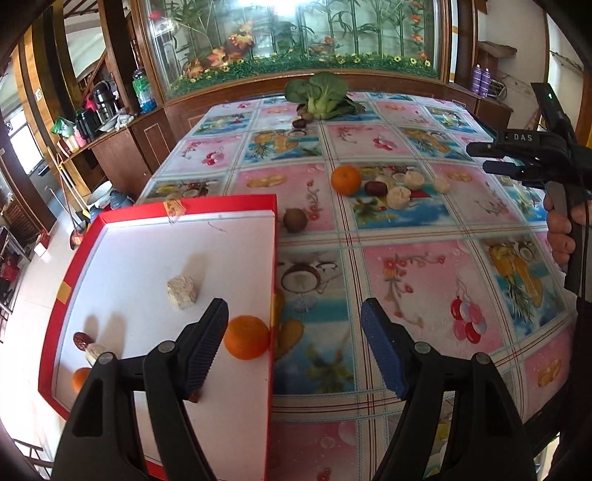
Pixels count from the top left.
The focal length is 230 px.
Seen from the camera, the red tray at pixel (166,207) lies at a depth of 22 cm.
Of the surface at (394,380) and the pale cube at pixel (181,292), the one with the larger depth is the pale cube at pixel (181,292).
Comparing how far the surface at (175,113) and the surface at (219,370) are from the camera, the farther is the surface at (175,113).
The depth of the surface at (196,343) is 8 cm.
